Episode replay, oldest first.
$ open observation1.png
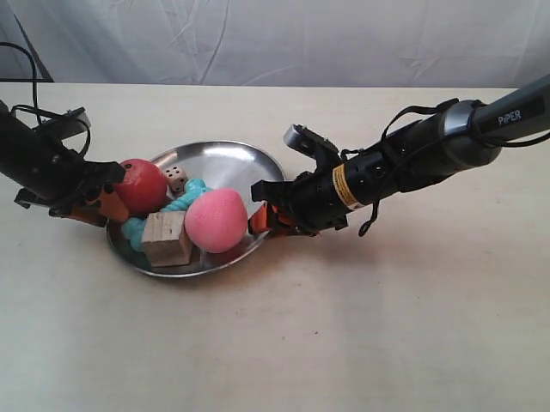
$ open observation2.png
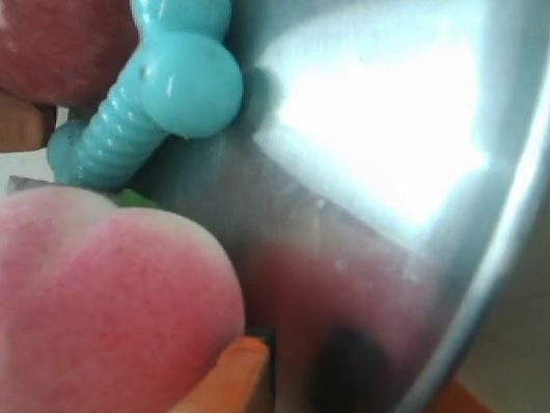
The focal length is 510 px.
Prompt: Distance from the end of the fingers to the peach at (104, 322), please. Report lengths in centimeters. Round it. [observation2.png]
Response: approximately 5 centimeters

